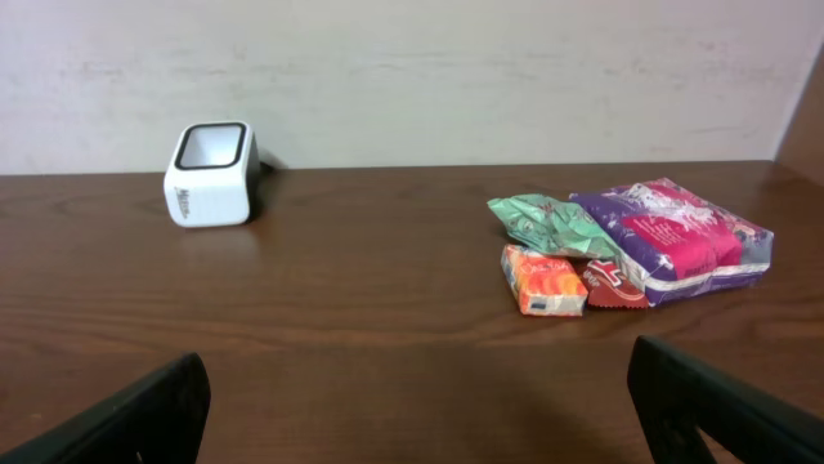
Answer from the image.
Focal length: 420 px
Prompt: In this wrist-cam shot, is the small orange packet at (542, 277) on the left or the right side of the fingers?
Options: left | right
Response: right

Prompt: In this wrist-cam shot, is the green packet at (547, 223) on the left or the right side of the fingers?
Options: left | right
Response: right

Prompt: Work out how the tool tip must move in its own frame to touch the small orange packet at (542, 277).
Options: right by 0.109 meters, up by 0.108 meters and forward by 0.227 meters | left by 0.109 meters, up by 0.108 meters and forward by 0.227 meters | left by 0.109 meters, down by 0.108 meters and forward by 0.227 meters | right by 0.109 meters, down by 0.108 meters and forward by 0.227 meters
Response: right by 0.109 meters, down by 0.108 meters and forward by 0.227 meters

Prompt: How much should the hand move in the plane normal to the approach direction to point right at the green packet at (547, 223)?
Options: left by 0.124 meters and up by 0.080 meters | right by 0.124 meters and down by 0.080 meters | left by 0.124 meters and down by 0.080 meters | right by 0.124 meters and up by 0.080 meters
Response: right by 0.124 meters and down by 0.080 meters

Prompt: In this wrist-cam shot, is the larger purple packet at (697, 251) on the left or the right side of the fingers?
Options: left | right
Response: right

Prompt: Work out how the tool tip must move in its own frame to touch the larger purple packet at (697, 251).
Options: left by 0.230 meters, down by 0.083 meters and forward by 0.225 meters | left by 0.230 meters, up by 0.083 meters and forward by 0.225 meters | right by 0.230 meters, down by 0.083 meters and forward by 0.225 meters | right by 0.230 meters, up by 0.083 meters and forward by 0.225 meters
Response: right by 0.230 meters, down by 0.083 meters and forward by 0.225 meters

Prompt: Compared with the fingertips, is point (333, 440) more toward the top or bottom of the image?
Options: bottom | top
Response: bottom

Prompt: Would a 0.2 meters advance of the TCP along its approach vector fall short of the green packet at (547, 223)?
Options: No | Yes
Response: Yes

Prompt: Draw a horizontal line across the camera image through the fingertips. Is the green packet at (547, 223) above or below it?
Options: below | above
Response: above

